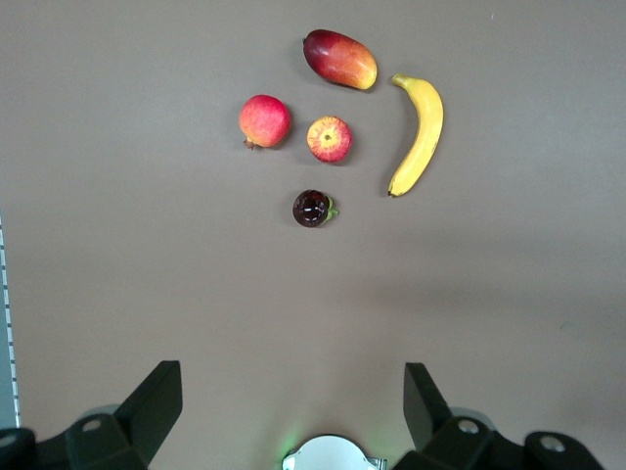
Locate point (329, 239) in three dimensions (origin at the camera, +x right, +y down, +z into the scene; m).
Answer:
(0.023, 0.000, 0.666)

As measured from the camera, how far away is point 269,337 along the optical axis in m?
0.71

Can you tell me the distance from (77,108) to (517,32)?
74.0 centimetres

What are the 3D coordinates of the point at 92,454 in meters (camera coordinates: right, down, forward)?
(-0.056, 0.054, 0.094)

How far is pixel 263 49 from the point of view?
61.6 centimetres

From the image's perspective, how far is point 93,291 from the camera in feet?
2.37

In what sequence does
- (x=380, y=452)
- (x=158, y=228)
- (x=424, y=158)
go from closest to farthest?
1. (x=424, y=158)
2. (x=158, y=228)
3. (x=380, y=452)

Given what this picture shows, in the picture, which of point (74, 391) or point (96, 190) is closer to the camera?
point (96, 190)

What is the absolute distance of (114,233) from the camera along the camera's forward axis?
0.70m

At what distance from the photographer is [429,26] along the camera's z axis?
23.25 inches

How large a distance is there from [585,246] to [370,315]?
0.38m

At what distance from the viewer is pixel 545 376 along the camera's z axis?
68.0 cm

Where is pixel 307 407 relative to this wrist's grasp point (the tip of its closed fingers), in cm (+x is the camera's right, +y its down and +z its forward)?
(-0.6, 26.4, 56.6)

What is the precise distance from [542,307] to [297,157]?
0.50 metres

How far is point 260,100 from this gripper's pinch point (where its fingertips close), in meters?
0.50

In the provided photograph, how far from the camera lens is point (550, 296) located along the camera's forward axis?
2.140 ft

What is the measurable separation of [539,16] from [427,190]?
1.009ft

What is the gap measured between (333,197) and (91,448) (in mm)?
577

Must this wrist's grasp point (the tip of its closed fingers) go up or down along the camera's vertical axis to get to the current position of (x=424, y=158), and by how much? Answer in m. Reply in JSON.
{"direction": "up", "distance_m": 0.189}

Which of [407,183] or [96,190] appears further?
[96,190]

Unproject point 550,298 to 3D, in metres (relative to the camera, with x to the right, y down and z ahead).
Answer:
(0.406, 0.102, 0.653)

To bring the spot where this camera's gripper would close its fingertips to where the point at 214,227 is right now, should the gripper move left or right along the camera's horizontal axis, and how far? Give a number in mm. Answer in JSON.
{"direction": "left", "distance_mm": 171}

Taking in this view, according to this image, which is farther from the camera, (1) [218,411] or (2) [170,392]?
(1) [218,411]

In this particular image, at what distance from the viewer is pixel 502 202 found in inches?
24.80

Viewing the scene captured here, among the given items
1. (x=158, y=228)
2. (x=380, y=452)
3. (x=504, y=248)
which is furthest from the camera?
(x=380, y=452)

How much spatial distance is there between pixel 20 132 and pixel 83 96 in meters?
0.14

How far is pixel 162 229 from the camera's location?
2.254ft
